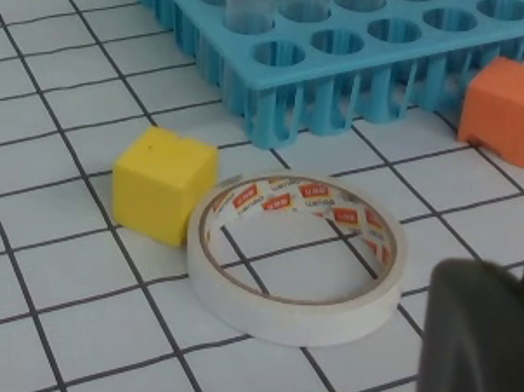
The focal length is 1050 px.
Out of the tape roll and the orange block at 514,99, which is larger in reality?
The tape roll
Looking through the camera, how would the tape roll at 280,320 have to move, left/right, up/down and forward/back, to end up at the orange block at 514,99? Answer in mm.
126 mm to the right, 85 mm up, 88 mm forward
